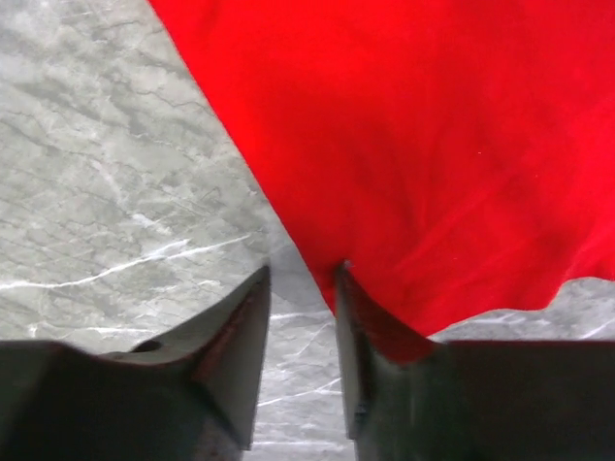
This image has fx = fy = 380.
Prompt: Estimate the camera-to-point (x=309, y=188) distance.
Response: 123mm

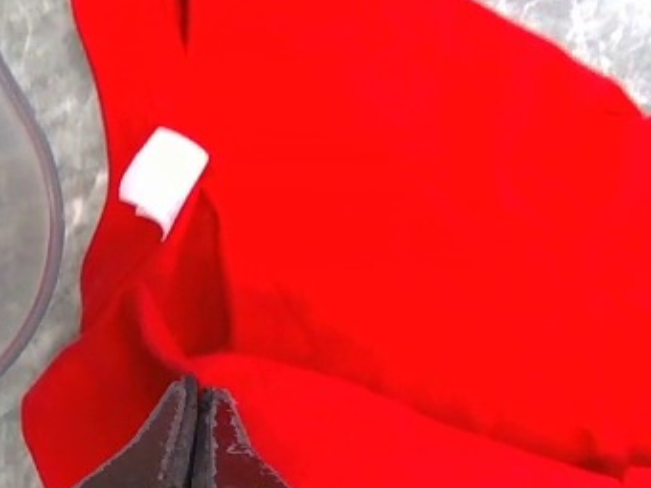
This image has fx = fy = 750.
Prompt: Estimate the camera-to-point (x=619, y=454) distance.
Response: 304mm

